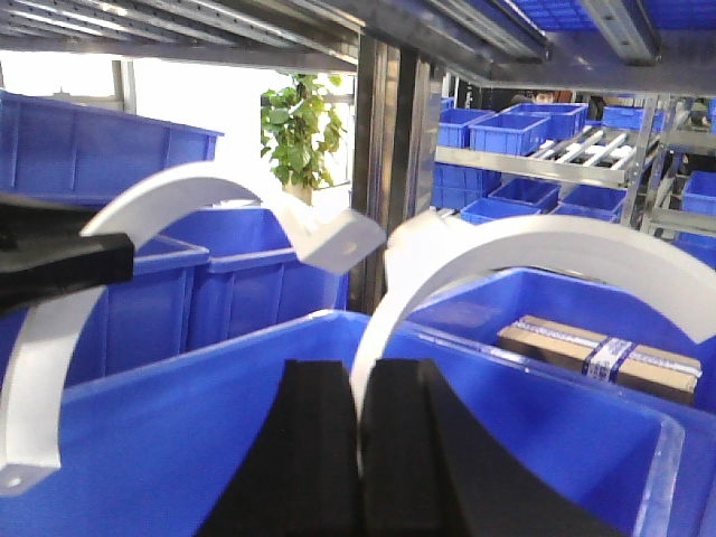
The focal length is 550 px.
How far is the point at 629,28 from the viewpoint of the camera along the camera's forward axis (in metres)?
0.589

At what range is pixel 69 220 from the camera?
10.84 inches

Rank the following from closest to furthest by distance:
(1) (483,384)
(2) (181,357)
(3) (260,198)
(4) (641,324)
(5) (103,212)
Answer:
(3) (260,198), (5) (103,212), (2) (181,357), (1) (483,384), (4) (641,324)

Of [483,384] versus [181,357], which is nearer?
[181,357]

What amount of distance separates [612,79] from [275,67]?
572 millimetres

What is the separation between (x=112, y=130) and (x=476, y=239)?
3.444ft

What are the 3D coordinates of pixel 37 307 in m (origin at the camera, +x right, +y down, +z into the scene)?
(-0.144, 0.024, 0.256)

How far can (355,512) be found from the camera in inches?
2.99

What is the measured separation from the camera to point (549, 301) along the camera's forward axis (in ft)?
3.121

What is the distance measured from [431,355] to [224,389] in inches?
7.69

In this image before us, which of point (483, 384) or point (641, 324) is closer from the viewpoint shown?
point (483, 384)

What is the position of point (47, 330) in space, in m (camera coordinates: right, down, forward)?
(-0.143, 0.036, 0.263)

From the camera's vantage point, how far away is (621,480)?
0.438m

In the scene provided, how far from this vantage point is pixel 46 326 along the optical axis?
26.2 centimetres

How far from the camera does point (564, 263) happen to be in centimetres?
17.2

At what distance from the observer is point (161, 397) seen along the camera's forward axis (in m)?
0.396

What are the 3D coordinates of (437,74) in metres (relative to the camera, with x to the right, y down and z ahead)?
(0.121, -0.264, 0.827)

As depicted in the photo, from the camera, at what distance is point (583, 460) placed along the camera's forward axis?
455 millimetres

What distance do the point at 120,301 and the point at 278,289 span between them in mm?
275

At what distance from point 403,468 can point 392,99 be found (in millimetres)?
800

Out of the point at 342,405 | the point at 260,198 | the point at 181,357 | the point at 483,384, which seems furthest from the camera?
the point at 483,384

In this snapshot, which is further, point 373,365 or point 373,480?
point 373,365

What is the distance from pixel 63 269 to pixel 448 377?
36.4cm
